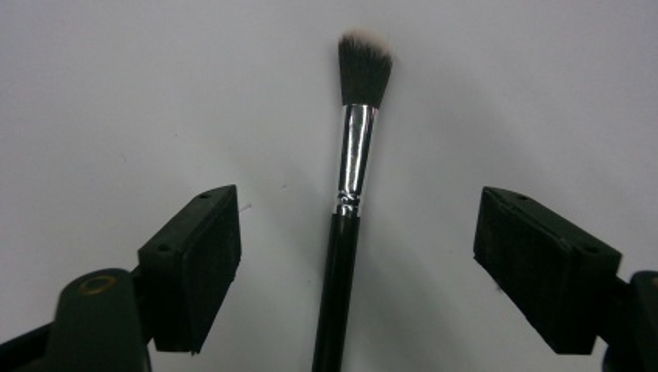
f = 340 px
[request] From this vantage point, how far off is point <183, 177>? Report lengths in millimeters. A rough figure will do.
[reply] approx. 146 millimeters
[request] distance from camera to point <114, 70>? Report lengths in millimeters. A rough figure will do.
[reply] approx. 149 millimeters
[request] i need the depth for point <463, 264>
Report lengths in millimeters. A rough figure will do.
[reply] approx. 143 millimeters
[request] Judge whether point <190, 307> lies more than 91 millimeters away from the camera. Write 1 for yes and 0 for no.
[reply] 0
